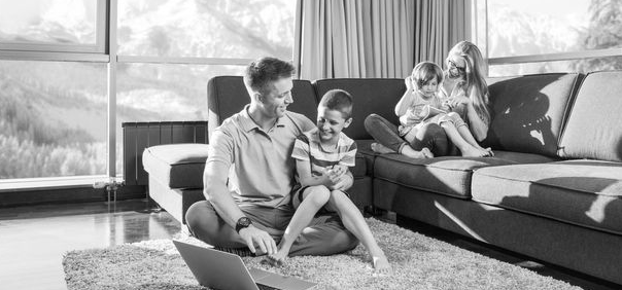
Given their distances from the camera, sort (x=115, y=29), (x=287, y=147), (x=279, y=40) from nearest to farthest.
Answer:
1. (x=287, y=147)
2. (x=115, y=29)
3. (x=279, y=40)

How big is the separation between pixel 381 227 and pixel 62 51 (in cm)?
249

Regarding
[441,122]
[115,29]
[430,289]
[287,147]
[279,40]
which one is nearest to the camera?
[430,289]

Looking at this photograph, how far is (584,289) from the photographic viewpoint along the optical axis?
2286 mm

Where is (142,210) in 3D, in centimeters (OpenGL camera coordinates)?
(-103, -40, -405)

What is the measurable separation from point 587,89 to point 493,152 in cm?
59

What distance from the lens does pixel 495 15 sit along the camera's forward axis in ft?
18.7

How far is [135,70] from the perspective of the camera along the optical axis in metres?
4.87

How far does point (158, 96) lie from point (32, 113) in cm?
92

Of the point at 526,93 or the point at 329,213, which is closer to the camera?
the point at 329,213

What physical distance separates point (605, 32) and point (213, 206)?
17.1 ft

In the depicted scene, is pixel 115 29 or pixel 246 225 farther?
pixel 115 29

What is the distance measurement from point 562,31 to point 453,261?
4.34 meters

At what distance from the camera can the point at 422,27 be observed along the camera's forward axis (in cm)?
529

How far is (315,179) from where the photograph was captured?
2.65m

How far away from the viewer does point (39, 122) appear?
15.4 ft

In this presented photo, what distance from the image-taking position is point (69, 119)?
4.76 meters

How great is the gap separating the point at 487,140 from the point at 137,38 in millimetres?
2698

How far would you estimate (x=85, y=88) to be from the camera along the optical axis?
4.70 meters

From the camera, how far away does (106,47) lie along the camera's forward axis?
4508 millimetres

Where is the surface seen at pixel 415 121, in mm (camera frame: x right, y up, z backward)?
(576, 127, -3630)

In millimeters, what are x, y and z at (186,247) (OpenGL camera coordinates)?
(-392, -324, -2091)

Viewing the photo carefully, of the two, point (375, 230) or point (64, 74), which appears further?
point (64, 74)
